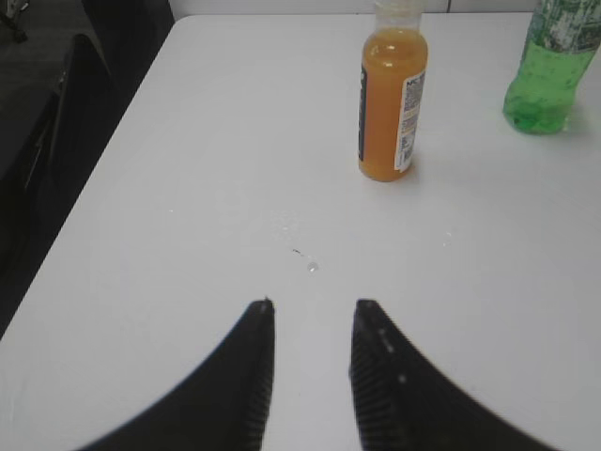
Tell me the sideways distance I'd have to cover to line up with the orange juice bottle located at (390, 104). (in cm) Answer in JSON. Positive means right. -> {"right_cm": 6.6}
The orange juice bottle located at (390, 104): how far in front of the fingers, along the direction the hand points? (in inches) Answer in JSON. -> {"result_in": 10.9}
